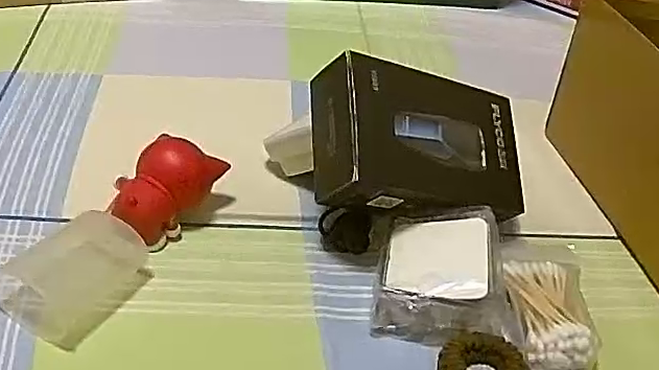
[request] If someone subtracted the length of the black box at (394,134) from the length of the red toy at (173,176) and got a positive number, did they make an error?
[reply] Yes
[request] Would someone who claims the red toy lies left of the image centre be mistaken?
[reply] No
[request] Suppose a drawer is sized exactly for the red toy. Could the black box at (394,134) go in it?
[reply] No
